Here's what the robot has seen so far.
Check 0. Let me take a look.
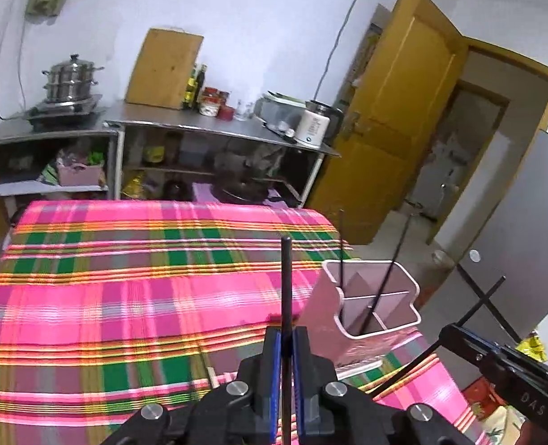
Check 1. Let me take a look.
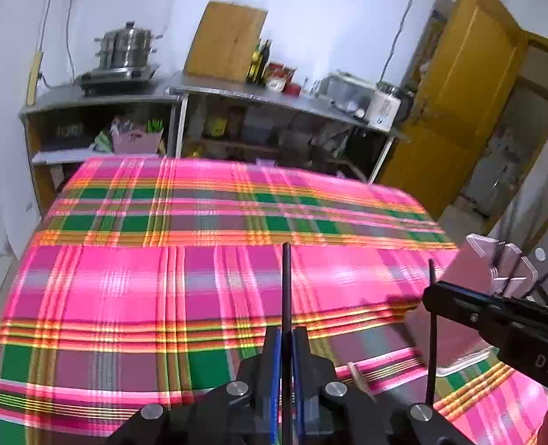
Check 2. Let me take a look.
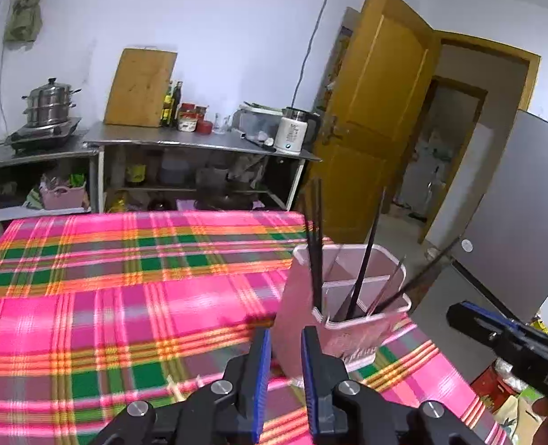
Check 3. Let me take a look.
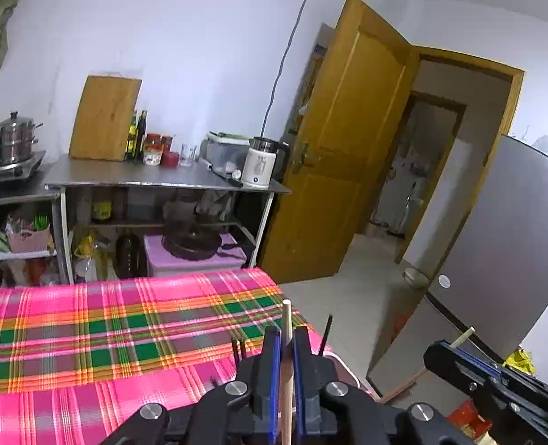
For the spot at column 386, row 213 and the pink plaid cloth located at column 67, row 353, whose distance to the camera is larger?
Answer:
The spot at column 386, row 213
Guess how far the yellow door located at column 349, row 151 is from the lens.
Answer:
Approximately 1.68 m
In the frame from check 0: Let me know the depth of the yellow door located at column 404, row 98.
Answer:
Approximately 1.50 m
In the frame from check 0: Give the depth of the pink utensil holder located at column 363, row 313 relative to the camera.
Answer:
Approximately 0.33 m
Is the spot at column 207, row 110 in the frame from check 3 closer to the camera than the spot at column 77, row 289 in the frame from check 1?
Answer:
No
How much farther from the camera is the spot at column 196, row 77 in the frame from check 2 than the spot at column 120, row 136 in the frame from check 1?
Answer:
0.42 m
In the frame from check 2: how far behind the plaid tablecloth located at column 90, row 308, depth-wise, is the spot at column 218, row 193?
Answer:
Approximately 1.22 m
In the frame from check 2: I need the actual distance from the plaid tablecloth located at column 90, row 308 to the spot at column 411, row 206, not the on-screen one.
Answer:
Approximately 4.02 m
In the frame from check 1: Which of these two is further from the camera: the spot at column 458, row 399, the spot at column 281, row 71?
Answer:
The spot at column 281, row 71
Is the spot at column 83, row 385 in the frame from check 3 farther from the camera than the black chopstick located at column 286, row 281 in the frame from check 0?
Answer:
Yes
